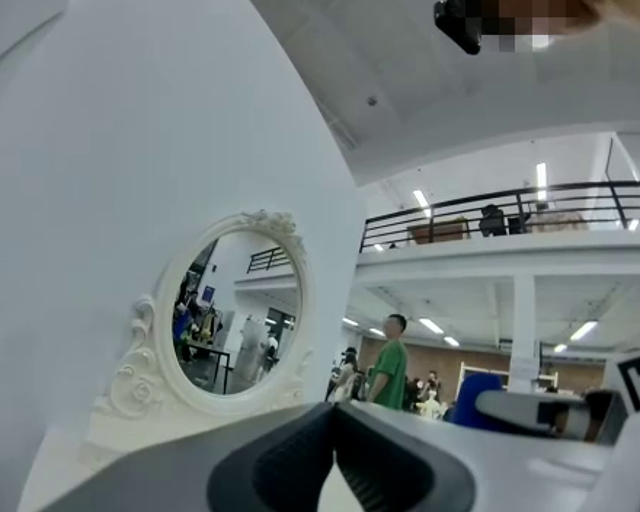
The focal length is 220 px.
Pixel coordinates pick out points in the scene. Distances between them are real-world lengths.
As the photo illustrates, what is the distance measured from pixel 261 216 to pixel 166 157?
1.118 feet

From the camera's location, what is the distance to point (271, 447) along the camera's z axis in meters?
0.06

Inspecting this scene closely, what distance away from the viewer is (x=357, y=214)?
1236 mm

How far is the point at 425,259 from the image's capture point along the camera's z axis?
2922 mm

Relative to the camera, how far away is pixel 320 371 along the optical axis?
34.19 inches

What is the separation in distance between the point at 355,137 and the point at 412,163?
56.43 inches

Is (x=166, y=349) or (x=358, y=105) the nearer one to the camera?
(x=166, y=349)

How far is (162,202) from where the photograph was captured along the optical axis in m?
0.54

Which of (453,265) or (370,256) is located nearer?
(453,265)

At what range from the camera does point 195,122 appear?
24.94 inches

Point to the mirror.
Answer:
(229, 322)

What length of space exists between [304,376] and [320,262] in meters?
0.49

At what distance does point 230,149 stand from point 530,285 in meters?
3.03

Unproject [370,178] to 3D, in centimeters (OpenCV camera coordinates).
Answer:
(112.4, -180.0, 491.0)

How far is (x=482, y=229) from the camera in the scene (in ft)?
9.80

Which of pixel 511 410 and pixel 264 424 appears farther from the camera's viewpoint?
pixel 511 410

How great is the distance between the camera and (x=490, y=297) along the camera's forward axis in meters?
2.74

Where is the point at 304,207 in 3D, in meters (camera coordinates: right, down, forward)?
(-0.065, -0.209, 0.939)
